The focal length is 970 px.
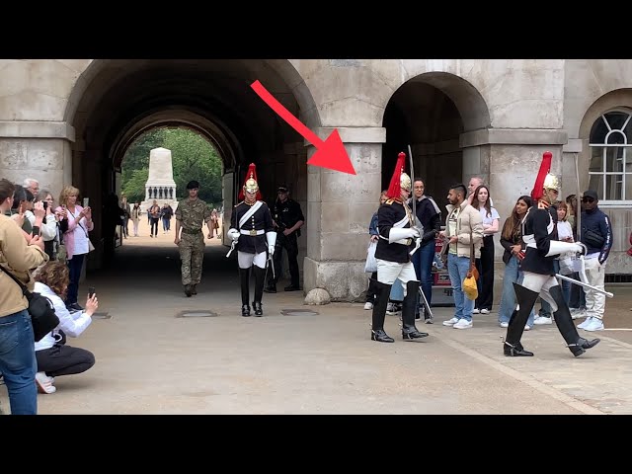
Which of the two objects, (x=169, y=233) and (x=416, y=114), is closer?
(x=416, y=114)

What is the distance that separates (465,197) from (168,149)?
48364mm

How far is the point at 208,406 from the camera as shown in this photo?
708 cm

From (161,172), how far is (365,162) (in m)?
41.6

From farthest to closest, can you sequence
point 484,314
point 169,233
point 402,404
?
point 169,233
point 484,314
point 402,404

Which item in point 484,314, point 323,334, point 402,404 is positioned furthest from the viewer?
point 484,314

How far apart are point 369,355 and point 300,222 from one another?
6.46 meters

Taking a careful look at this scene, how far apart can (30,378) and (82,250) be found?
6.38 metres

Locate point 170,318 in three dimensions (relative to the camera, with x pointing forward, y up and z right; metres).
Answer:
(12.16, -1.02, -1.83)

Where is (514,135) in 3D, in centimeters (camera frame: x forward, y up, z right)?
(1379, 144, 283)

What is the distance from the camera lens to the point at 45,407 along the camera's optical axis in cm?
710

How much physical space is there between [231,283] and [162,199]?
37.8 m

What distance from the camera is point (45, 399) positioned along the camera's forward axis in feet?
24.2

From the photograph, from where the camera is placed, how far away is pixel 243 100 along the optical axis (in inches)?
836

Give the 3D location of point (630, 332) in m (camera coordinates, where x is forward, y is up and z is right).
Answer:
(11.33, -1.11, 3.68)

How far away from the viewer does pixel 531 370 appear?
28.6ft

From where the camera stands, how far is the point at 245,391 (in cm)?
763

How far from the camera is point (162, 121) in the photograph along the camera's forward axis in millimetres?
34000

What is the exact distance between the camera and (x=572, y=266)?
1173 centimetres

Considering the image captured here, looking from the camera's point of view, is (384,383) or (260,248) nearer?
(384,383)

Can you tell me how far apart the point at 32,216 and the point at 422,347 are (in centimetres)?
416

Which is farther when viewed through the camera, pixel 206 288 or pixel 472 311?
pixel 206 288

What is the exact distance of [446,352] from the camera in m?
9.72
